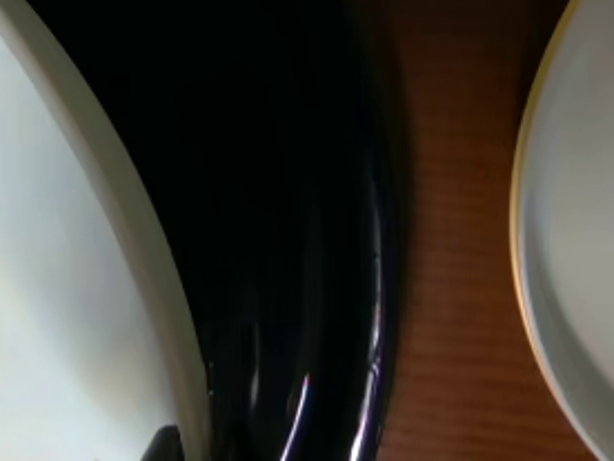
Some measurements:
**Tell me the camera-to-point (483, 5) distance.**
0.176 m

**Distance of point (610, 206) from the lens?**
0.182 m

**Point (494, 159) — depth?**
0.184 m

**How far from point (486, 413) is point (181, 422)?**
0.117 m

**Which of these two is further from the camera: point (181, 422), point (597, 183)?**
point (597, 183)

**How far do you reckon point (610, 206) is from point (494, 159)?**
0.028 m

